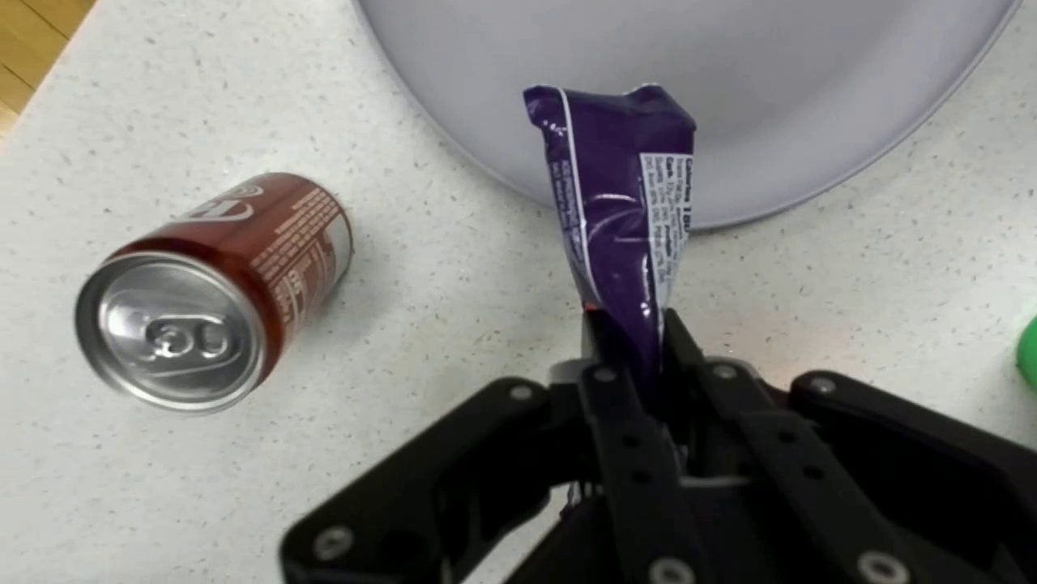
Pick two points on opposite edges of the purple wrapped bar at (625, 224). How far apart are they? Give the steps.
True span ≈ 3.3 cm
Endpoints: (565, 242), (690, 206)
Apparent span = √((690 - 565)² + (242 - 206)²) = 130 px
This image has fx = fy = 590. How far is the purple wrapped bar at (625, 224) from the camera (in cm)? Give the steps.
Depth = focal length · true span / apparent span = 590 · 3.3 / 130 = 15.0 cm
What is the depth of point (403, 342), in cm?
29.2
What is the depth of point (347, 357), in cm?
29.4
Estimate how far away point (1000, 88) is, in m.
0.251
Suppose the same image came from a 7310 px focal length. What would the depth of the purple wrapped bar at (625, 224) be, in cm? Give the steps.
Depth = focal length · true span / apparent span = 7310 · 3.3 / 130 = 185.6 cm
